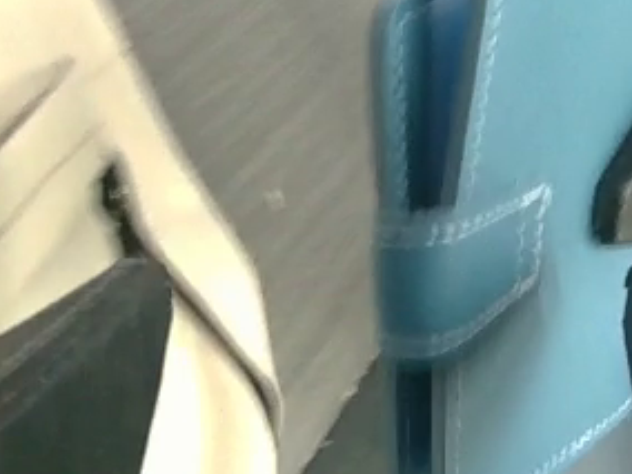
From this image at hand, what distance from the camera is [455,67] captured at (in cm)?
12.6

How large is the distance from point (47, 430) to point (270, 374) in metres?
0.225

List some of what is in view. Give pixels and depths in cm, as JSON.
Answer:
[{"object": "wallet", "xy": [537, 261], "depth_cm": 14.7}]

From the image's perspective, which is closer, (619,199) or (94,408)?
(94,408)

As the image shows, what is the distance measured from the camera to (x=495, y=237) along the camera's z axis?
0.136 meters

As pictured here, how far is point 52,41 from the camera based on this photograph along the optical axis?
0.930 feet

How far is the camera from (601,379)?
0.572ft

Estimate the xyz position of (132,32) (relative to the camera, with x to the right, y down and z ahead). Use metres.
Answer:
(-0.073, -0.083, 0.357)

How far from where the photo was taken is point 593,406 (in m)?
0.173

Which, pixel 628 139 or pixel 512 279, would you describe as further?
pixel 628 139

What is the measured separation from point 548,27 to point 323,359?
298 mm

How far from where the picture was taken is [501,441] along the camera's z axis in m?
0.153

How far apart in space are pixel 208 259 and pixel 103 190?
0.051m

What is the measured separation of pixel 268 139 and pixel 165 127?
0.059m

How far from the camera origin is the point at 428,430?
0.143 meters

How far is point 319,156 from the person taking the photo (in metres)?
0.432

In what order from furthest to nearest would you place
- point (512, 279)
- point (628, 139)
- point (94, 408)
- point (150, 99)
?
point (150, 99) > point (628, 139) > point (512, 279) > point (94, 408)

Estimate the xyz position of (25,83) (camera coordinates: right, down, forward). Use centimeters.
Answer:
(-7.6, -4.1, 23.6)
